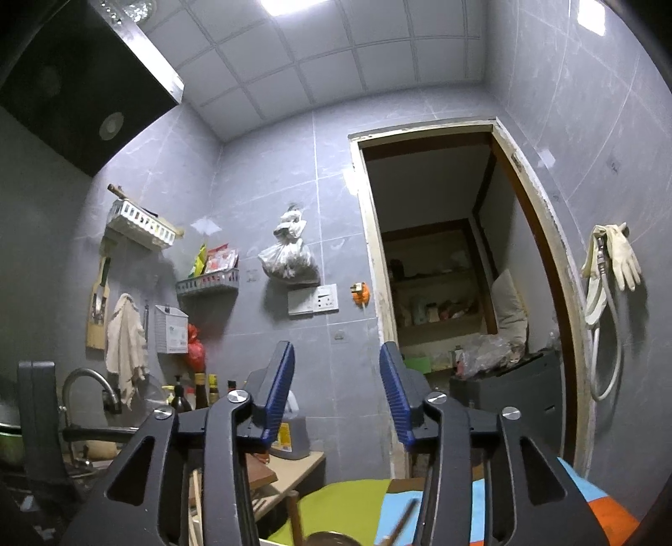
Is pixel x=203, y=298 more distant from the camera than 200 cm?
no
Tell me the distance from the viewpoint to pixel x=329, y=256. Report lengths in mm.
About 886 mm from the camera.
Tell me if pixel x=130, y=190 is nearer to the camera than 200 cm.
yes
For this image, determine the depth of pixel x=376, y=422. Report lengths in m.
Roughly 0.683 m.
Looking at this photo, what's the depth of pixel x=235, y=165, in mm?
Depth: 1200 mm.
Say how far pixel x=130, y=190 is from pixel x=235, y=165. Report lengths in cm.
They're about 63.1 cm apart.
